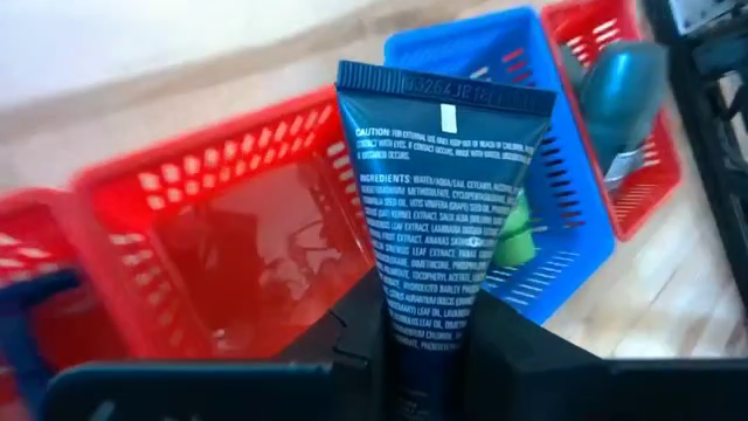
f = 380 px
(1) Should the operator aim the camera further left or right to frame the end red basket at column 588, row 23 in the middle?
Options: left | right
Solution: right
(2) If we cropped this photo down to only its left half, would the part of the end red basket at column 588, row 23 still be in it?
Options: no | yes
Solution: no
